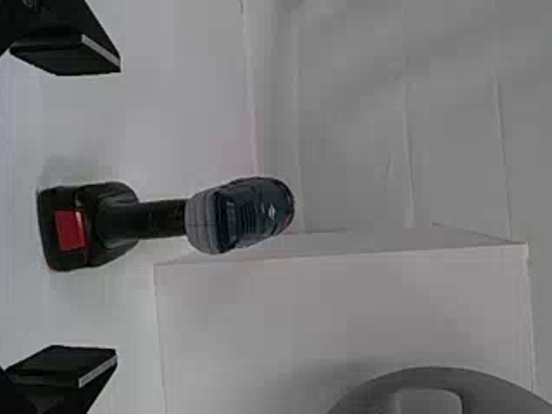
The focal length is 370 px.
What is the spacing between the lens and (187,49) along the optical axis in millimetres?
600

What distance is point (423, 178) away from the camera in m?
0.93

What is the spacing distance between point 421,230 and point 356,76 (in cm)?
53.0

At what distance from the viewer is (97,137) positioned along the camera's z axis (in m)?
0.36

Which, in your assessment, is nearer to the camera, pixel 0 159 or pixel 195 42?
pixel 0 159

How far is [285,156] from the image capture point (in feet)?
3.21

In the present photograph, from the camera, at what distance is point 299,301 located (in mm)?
405

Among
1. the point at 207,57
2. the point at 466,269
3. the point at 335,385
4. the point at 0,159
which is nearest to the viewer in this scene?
the point at 0,159

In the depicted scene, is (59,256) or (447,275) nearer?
(59,256)

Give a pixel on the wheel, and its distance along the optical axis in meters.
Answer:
(506, 395), 0.295 meters

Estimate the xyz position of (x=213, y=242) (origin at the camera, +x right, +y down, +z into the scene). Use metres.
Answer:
(-0.039, 0.022, 0.236)

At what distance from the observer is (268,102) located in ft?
3.24

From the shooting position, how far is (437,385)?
0.32 metres

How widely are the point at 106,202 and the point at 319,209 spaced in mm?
720

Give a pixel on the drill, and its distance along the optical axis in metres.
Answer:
(163, 218), 0.274 metres

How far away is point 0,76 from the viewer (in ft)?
0.86

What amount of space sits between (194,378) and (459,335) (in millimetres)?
295

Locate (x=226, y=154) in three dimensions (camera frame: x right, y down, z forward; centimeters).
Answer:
(-9.7, -10.6, 75.8)

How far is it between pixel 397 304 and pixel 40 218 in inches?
13.10
